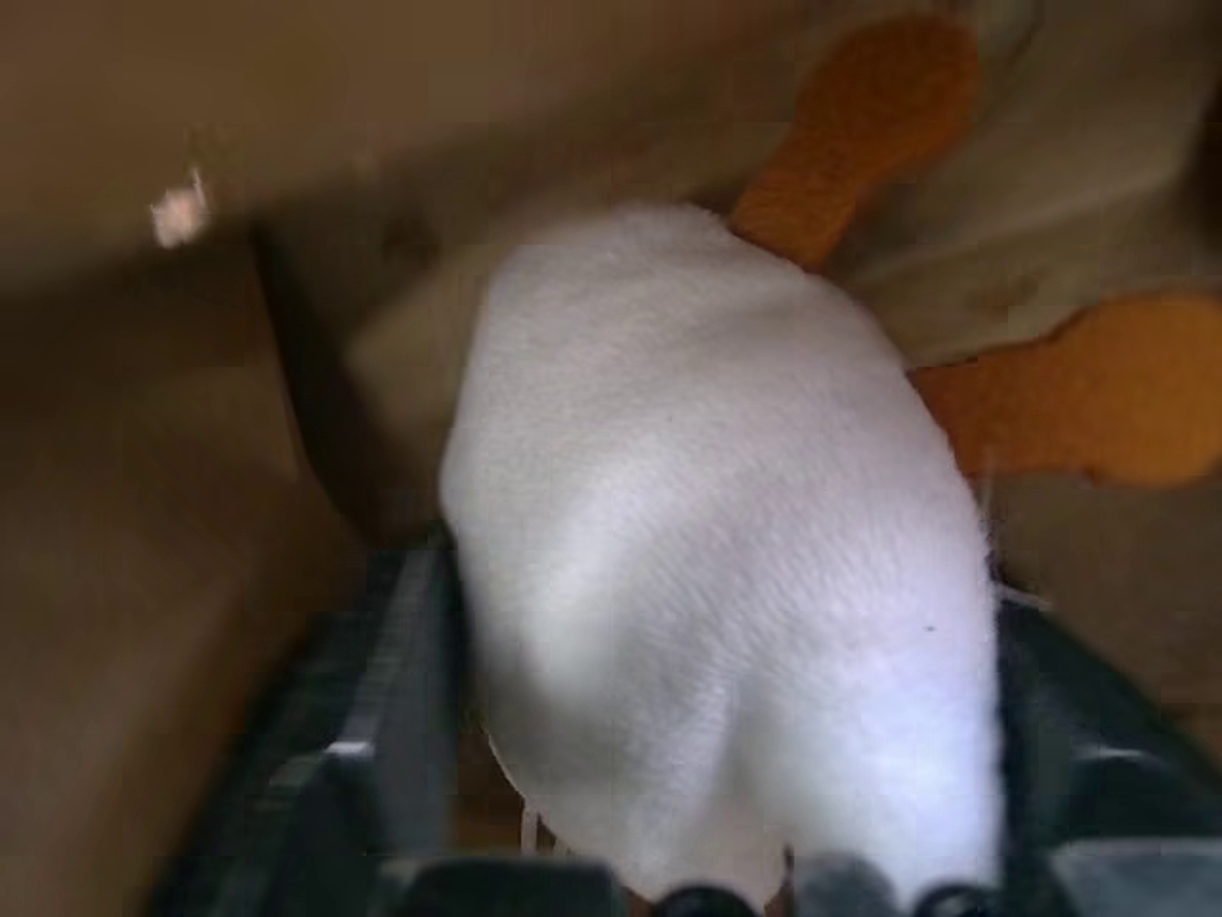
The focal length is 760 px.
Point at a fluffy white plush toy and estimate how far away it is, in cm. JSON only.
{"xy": [705, 535], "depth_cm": 6.6}
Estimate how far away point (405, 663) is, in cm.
7.0
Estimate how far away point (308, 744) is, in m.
0.062
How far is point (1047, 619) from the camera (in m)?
0.073
